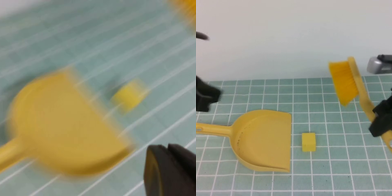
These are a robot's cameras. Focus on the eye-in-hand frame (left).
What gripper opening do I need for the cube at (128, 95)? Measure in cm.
3.9 cm.
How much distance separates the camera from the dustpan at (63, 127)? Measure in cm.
40.6 cm.
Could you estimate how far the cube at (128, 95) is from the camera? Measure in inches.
16.1 in.
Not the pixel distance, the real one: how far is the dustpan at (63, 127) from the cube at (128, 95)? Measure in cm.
12.1 cm.
